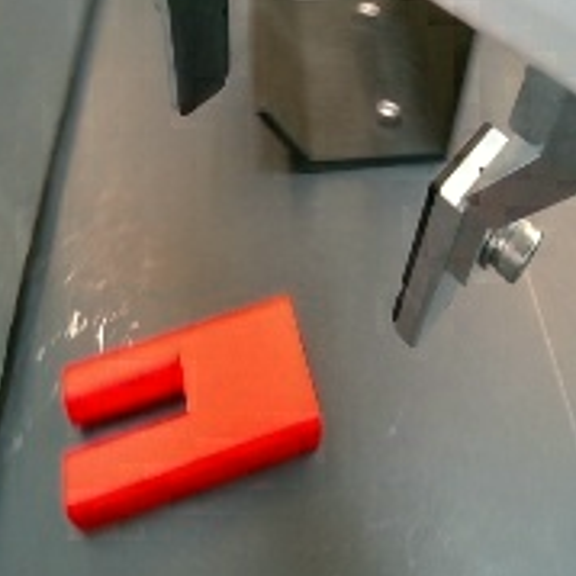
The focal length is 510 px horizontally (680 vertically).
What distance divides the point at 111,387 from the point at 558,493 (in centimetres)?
18.4

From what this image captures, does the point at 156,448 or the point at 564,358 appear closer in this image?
the point at 156,448

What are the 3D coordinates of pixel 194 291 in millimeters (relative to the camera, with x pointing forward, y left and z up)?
(249, 46, -1)

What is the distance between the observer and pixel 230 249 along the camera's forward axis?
0.856ft

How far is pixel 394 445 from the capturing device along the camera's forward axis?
0.213 metres

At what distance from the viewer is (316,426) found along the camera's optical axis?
0.653ft

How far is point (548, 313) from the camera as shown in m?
0.241

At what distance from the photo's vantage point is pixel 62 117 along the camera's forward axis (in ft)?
1.016

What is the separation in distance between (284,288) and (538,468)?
12.4cm

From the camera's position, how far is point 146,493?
7.50 inches

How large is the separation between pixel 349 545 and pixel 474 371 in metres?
0.082

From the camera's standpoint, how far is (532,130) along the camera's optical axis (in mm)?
96

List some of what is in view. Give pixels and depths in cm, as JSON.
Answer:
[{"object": "fixture", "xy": [362, 72], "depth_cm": 31.0}]

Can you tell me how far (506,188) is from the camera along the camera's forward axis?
0.099 m

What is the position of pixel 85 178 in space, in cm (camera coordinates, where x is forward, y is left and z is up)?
(28.6, 11.7, 4.8)

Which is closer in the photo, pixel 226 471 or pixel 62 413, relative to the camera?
pixel 226 471

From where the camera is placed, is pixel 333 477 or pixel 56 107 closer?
pixel 333 477

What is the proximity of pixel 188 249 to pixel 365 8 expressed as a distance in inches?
6.84
